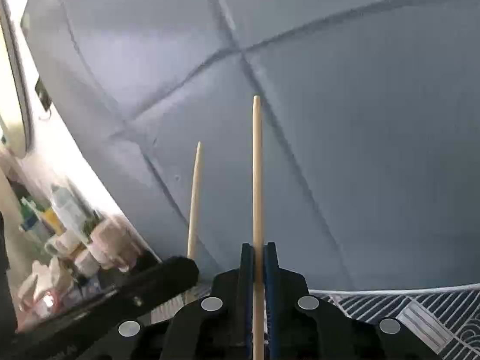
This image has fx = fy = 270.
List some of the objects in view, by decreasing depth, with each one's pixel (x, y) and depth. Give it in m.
- white mug: [63, 245], 0.614 m
- white mug: [86, 264], 0.519 m
- clear plastic bottle: [64, 204], 0.513 m

